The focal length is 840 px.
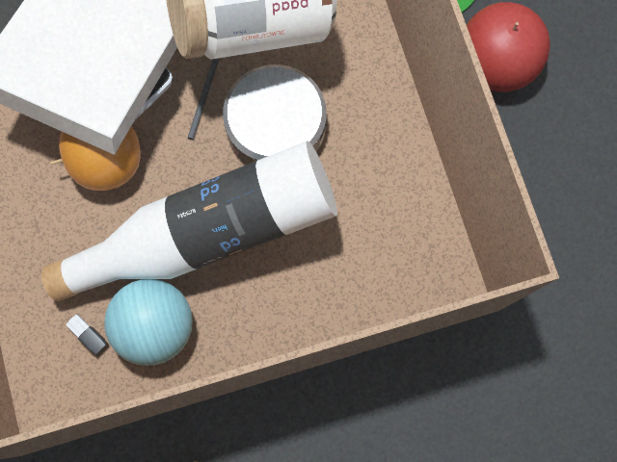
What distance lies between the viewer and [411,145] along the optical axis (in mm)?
716

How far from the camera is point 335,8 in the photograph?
0.622m

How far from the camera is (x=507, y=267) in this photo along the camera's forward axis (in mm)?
612

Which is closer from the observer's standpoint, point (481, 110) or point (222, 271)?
point (481, 110)

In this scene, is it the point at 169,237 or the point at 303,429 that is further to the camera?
the point at 303,429

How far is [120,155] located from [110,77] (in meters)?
0.063

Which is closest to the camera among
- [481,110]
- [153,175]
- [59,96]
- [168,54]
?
[481,110]

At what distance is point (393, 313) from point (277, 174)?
0.538 feet

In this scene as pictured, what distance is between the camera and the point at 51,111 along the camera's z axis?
611mm

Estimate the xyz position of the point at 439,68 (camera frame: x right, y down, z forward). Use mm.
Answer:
(99, -123, 638)

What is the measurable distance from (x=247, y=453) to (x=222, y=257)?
0.160 metres

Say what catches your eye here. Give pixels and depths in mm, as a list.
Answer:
- ball (147, 321): 618 mm
- can (273, 112): 686 mm

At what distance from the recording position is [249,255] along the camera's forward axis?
696 mm

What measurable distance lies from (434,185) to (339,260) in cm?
10.3

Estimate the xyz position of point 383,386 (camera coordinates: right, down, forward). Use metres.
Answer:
(0.060, 0.125, 0.676)

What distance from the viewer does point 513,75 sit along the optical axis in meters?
0.679

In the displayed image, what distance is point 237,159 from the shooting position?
71.4 cm

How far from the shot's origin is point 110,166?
0.655m
